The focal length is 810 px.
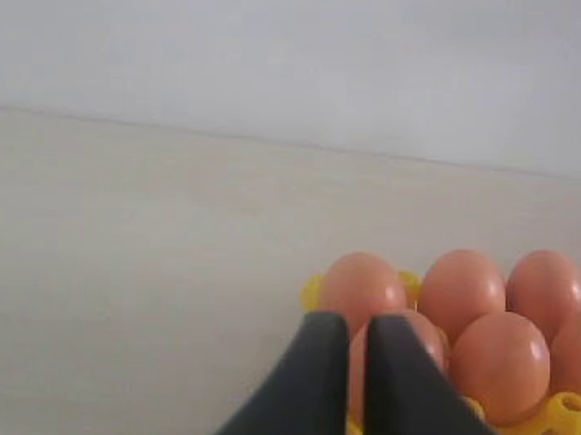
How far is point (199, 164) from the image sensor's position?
23.31 inches

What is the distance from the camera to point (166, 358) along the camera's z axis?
41.1 centimetres

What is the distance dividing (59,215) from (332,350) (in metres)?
0.438

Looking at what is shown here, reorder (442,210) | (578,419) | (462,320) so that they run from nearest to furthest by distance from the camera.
(578,419) → (462,320) → (442,210)

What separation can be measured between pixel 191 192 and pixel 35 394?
20.4cm

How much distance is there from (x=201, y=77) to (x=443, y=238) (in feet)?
0.723

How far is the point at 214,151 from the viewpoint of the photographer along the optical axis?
61.3 centimetres

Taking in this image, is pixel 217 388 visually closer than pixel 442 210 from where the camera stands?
Yes

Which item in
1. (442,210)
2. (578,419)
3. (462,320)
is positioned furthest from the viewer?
(442,210)

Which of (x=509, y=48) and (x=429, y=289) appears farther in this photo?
(x=509, y=48)

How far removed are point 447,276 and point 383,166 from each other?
0.803ft

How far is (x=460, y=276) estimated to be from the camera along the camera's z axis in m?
0.385

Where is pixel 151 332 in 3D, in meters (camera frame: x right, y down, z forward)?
(-0.070, 0.059, 0.427)

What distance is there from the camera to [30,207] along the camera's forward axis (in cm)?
52.0

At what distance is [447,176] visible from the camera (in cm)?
62.3

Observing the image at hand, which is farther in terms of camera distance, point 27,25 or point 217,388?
point 27,25

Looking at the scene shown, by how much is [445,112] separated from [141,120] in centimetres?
23.5

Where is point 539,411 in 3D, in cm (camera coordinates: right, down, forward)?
(11.0, 8.5, 35.2)

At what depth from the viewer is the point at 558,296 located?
388 mm

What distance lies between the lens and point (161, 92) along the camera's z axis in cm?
62.2

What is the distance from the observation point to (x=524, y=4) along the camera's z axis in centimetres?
56.6

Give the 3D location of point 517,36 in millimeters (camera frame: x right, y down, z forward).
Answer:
(168, -133, 580)

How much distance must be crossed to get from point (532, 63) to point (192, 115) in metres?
0.263
